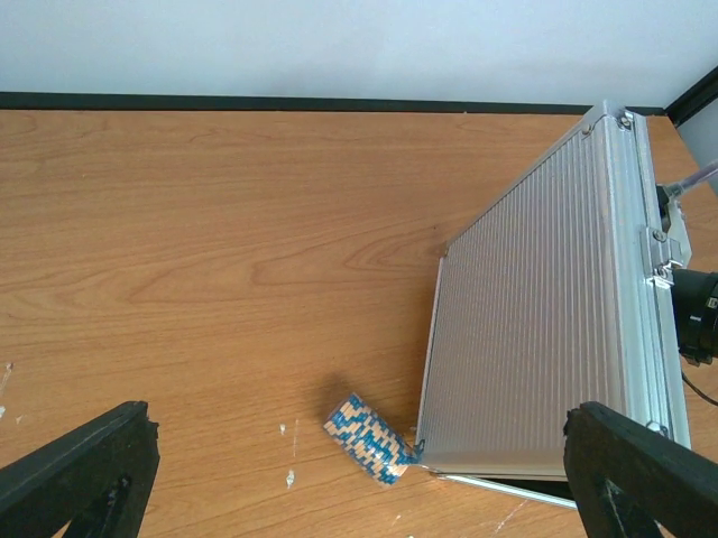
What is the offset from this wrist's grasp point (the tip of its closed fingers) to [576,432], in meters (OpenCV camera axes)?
(0.044, -0.001, -0.005)

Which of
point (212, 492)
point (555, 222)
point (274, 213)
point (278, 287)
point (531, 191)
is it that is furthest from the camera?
point (274, 213)

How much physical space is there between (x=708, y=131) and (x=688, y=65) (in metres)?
0.127

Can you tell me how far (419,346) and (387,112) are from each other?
0.295 metres

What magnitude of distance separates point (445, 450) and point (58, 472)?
28.0cm

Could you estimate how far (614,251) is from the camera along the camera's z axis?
20.9 cm

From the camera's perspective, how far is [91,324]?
359mm

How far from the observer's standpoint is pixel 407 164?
518 millimetres

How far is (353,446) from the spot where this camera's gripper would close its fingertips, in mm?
263

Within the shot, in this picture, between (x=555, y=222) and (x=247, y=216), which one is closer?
(x=555, y=222)

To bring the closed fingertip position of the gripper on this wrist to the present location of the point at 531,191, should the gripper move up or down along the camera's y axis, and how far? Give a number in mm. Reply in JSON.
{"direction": "up", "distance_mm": 89}

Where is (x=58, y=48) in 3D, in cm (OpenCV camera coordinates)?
(-28.3, -21.2, 41.5)

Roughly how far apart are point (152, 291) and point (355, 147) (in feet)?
0.888

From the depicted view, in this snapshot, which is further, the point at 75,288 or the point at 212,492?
the point at 75,288

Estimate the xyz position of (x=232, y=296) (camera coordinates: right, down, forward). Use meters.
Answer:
(-0.111, 0.024, 0.399)

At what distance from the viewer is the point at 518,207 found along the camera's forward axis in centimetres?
30.9

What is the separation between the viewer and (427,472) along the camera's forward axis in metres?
0.378

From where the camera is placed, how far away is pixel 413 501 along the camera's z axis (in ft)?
1.197

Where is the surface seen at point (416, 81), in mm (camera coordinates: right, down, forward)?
(79, -242, 560)

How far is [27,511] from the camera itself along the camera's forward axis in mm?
60

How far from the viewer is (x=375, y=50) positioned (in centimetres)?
50.2

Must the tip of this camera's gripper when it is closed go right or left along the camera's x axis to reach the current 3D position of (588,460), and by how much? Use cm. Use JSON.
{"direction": "right", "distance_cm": 4.4}

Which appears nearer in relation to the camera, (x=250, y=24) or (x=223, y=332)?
(x=223, y=332)

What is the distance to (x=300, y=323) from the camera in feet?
1.326

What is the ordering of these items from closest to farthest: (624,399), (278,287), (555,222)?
(624,399) → (555,222) → (278,287)

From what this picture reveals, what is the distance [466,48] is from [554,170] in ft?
1.067

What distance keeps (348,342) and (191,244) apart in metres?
0.172
